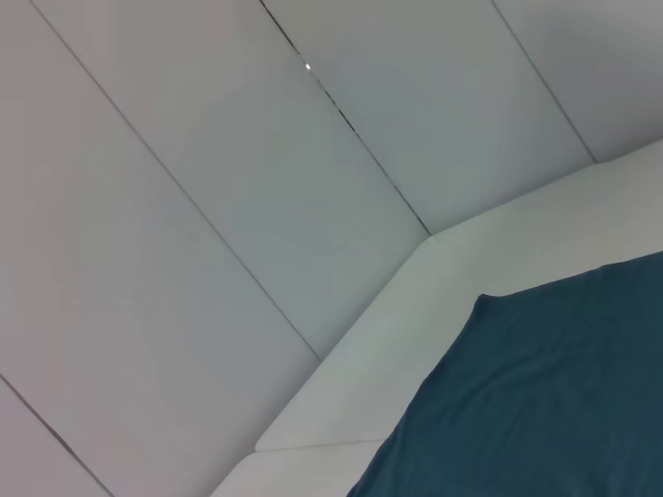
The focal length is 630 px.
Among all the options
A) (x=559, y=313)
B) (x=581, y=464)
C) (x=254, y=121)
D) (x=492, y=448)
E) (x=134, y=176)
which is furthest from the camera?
(x=254, y=121)

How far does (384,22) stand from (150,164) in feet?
1.63

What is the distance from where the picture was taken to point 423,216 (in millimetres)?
1423

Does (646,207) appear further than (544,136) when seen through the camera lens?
No

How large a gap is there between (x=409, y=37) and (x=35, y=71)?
642mm

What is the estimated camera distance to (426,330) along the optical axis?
91.9 cm

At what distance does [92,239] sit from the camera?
1.02m

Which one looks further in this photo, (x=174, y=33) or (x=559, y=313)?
(x=174, y=33)

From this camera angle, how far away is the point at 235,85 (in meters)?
1.25

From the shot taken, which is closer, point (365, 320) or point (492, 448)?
point (492, 448)

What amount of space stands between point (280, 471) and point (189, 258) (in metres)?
0.42

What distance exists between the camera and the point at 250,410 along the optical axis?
1.10 m

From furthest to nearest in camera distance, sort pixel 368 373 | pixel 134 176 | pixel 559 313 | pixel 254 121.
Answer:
pixel 254 121
pixel 134 176
pixel 368 373
pixel 559 313

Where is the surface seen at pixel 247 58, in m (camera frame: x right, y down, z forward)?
(-0.183, -0.393, 1.279)

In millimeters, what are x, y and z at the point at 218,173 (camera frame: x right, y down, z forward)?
(-224, -148, 1180)

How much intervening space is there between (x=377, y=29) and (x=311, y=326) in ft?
1.90

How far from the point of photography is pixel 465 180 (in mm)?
1272

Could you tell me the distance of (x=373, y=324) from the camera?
3.683 feet

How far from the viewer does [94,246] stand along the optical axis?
3.350ft

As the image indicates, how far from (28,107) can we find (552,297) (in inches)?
33.21

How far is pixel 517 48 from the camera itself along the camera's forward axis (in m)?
1.00

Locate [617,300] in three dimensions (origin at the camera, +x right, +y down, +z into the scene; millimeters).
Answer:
(276, 48, 623)

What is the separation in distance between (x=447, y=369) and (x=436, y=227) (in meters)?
0.70
